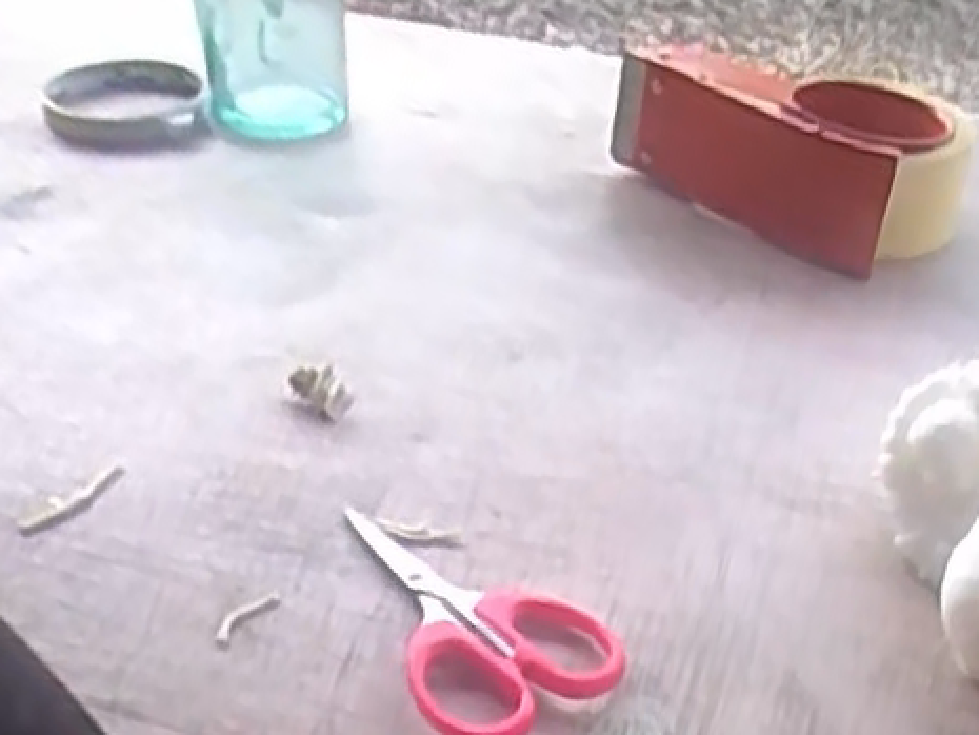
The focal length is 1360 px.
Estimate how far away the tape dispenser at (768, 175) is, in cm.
66.3
